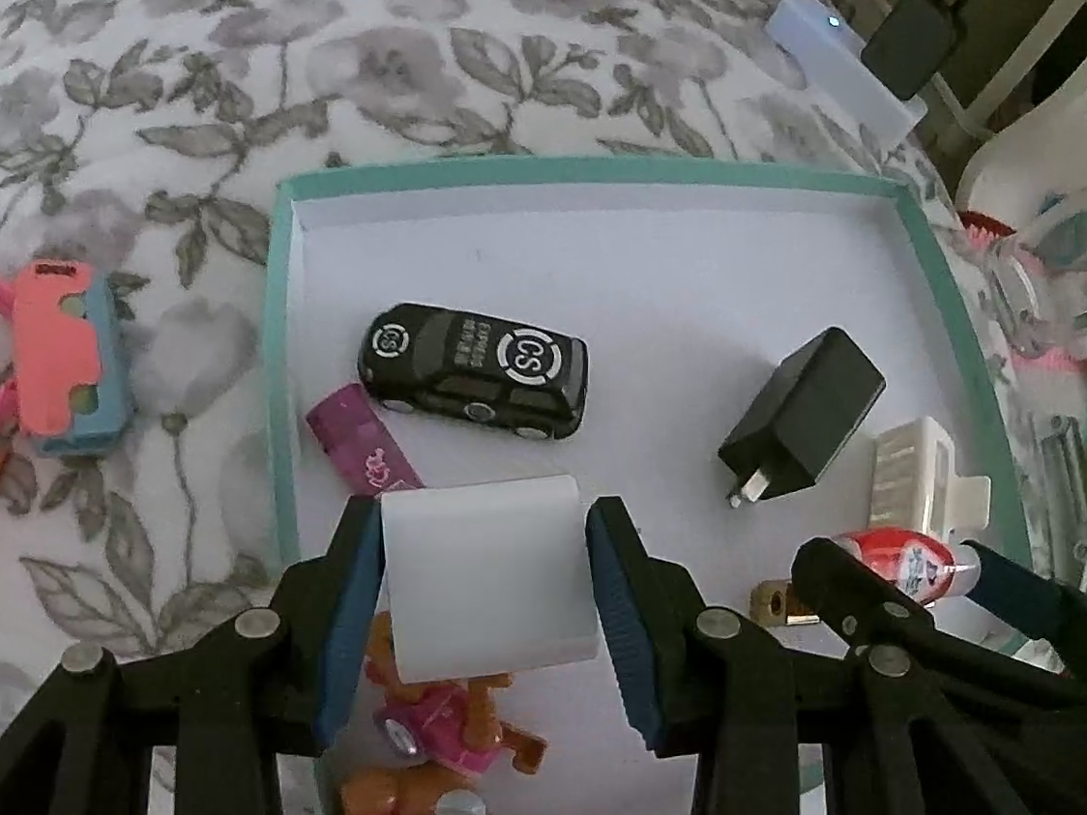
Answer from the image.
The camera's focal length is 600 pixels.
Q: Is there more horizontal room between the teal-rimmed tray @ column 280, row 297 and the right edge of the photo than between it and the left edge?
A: yes
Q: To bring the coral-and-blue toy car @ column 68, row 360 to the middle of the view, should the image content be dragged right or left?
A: right
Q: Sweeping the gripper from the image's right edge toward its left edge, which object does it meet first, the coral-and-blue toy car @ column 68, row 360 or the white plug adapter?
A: the white plug adapter
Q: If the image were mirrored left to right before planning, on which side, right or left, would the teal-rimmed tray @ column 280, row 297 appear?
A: right
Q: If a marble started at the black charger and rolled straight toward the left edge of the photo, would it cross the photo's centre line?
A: yes
